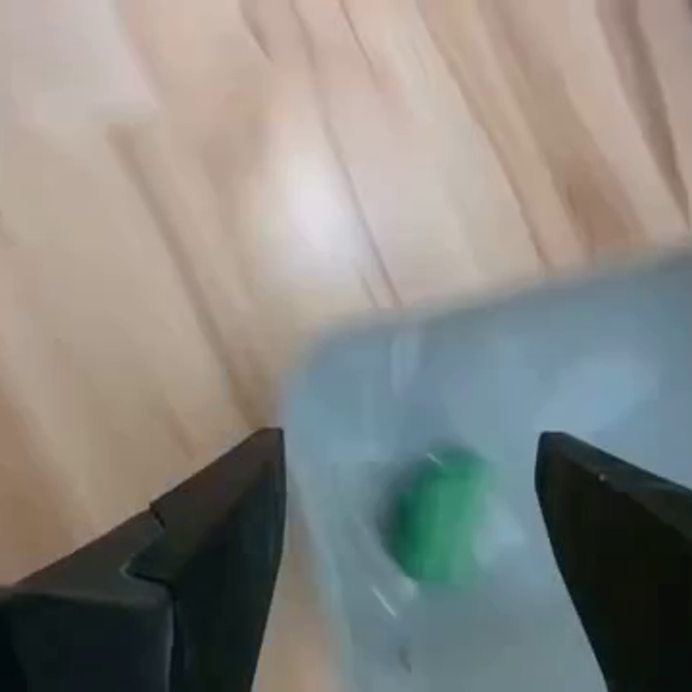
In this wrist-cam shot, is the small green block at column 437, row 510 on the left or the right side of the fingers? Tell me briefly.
Right, as far as I can tell.
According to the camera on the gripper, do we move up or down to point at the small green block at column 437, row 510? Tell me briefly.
That's a move down.
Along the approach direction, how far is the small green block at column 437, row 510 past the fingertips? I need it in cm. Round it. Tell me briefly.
That'd be 10 centimeters.
